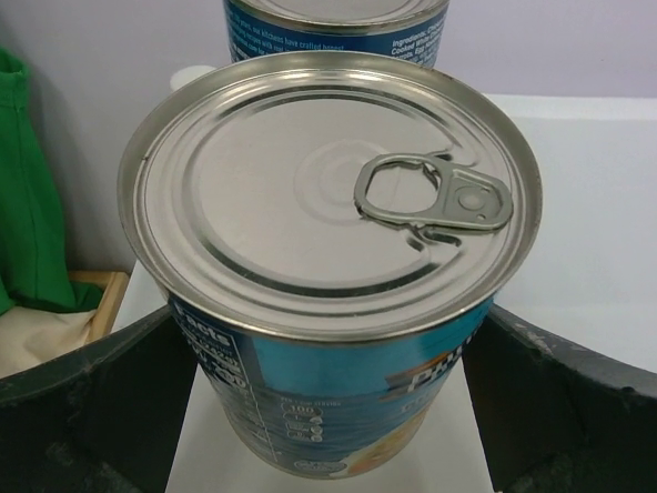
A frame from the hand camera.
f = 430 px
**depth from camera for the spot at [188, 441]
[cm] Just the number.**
15.5

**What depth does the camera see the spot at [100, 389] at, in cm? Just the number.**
8.4

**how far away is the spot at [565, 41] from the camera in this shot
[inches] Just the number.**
11.4

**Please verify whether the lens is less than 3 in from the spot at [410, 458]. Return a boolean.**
False

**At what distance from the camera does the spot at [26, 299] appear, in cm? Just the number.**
43.0

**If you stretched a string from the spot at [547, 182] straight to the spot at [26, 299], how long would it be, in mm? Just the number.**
472

